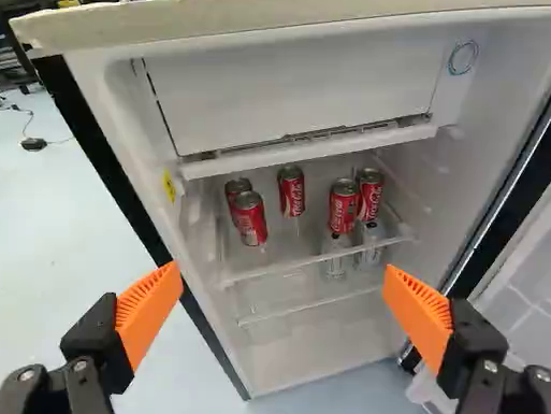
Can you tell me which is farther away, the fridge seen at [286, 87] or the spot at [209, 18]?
The fridge seen at [286, 87]
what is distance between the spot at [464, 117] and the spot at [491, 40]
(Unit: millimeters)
Approx. 92 mm
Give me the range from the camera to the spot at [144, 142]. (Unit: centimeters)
Approx. 24.3 cm
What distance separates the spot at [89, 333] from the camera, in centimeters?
Approx. 11.3 cm
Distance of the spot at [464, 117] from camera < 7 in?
No
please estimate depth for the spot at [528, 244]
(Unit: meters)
Approx. 0.263 m
